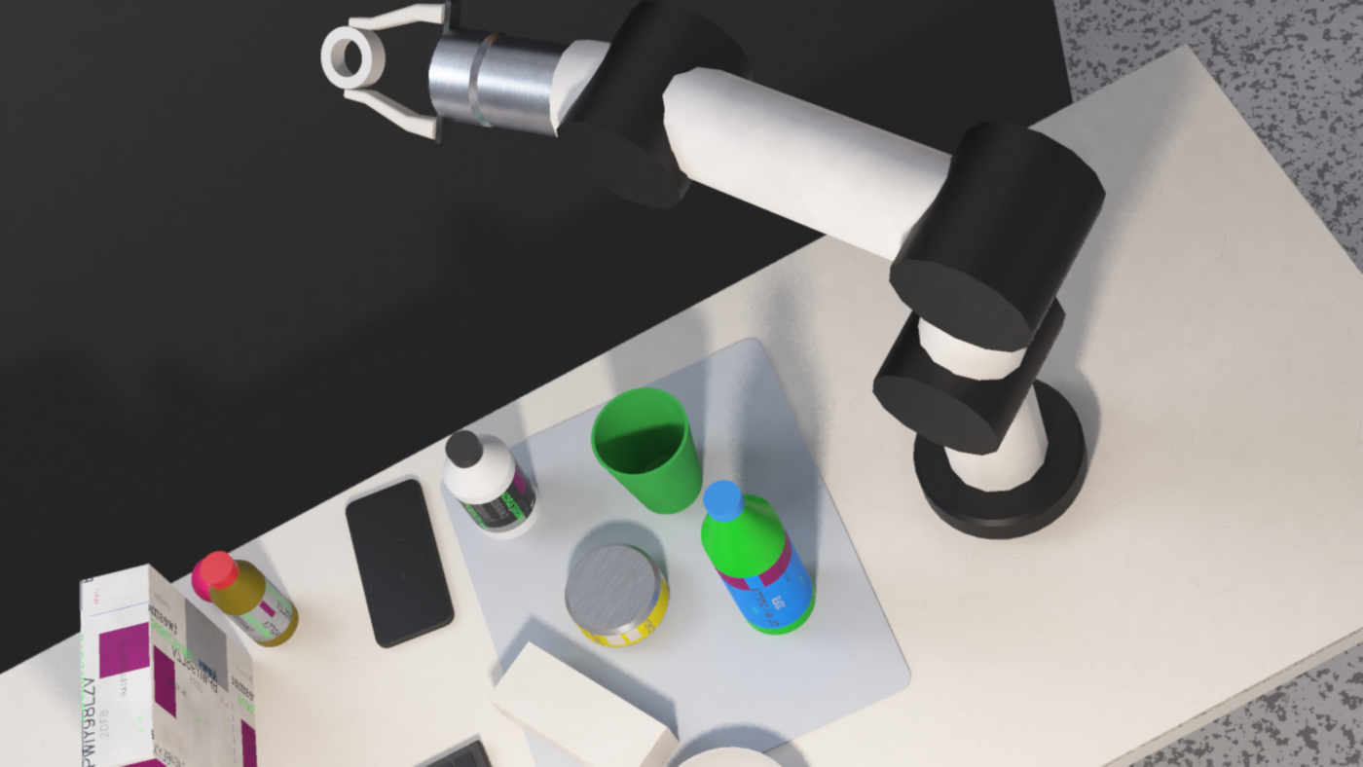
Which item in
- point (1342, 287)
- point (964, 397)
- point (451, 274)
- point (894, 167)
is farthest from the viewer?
point (451, 274)

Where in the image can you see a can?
[616, 595]

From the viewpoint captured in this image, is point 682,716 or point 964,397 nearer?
point 964,397

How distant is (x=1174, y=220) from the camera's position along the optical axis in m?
2.06

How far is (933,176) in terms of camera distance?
162.2 centimetres

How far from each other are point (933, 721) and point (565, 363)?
3.207 ft

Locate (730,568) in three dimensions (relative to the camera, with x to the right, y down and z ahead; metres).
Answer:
(0.039, 0.146, 1.852)

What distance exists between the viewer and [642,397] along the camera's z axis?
2002mm

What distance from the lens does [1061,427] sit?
195.5 centimetres

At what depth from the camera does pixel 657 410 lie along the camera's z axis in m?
2.02

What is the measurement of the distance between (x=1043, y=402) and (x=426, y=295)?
83.4cm

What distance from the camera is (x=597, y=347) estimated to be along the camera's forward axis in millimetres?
2768

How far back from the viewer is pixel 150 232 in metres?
2.30

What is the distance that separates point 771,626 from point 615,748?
165 millimetres

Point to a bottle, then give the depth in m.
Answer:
(249, 599), 2.014 m

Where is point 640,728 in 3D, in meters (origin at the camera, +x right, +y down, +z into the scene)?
(-0.034, 0.281, 1.913)

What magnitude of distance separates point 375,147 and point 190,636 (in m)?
0.60

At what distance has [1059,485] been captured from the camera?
193.1 cm

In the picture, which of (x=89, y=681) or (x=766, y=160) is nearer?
(x=766, y=160)
